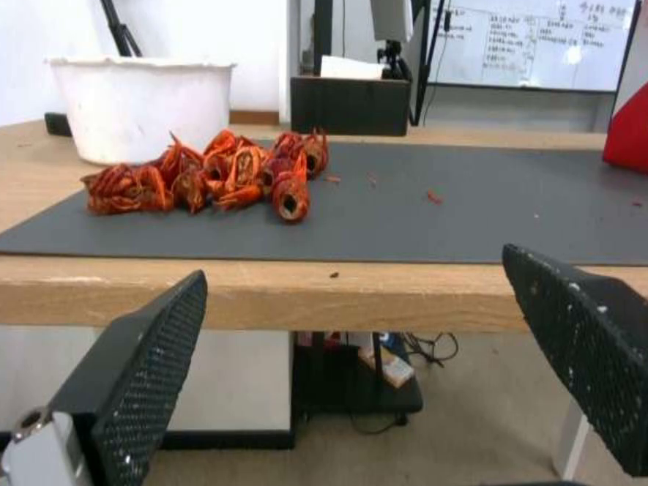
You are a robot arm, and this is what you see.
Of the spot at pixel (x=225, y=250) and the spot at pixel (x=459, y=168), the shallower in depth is the spot at pixel (x=225, y=250).
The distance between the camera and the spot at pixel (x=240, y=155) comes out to three hundred sixty-eight millimetres.
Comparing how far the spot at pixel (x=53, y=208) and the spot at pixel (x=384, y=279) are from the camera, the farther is the spot at pixel (x=53, y=208).
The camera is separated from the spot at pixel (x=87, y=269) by two hundred thirty-five millimetres.
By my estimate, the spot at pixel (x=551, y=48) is two thousand four hundred sixty-eight millimetres from the camera.
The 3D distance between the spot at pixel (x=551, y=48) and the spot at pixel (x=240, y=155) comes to two thousand eight hundred fifty-five millimetres.
